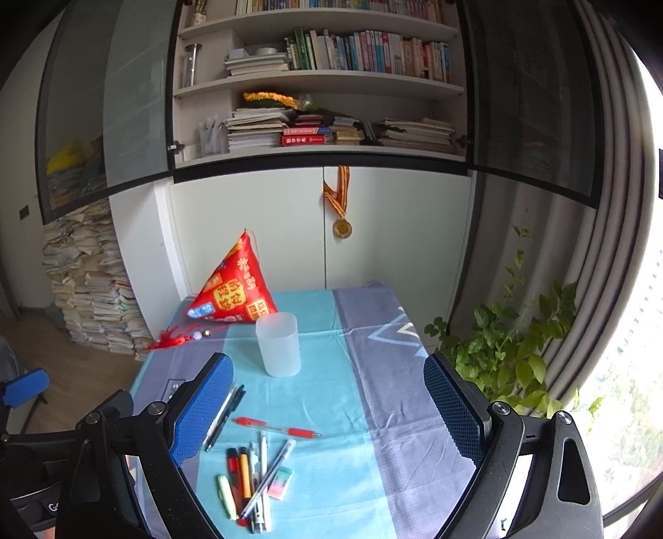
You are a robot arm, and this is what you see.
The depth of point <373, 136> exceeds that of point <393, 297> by 7.6 inches.
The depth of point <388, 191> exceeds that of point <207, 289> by 10.9 inches.
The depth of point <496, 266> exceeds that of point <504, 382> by 9.3 inches.
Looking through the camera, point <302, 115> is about 30.8 inches away.
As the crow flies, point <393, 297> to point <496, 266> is 17.9 inches.
